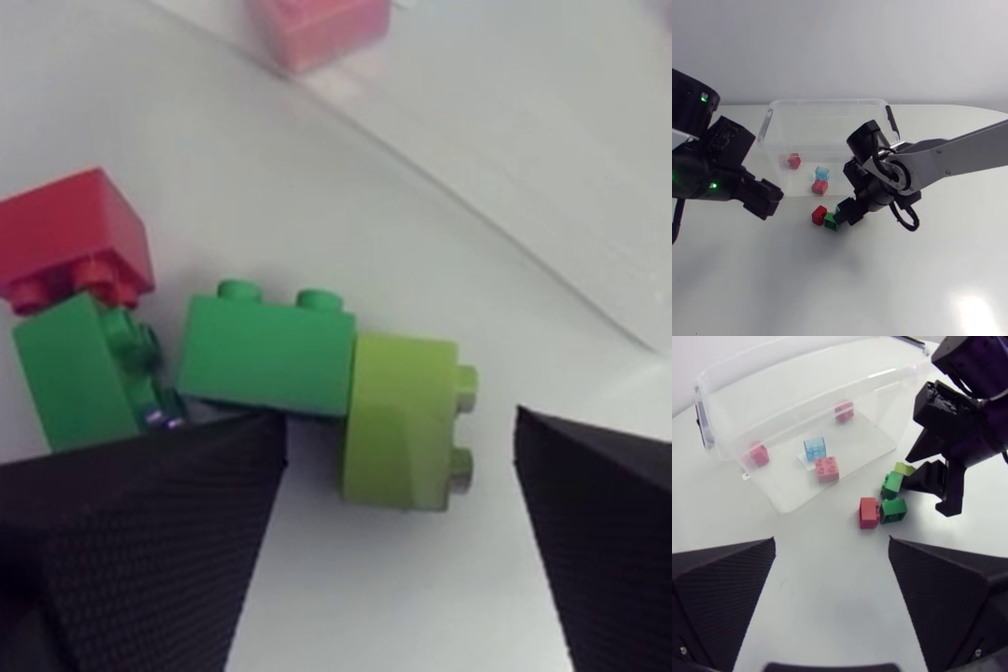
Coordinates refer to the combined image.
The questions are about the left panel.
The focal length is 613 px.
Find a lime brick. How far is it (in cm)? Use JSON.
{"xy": [403, 417], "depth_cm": 10.6}
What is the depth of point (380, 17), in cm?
15.8
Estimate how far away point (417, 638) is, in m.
0.120
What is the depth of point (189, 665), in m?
0.074
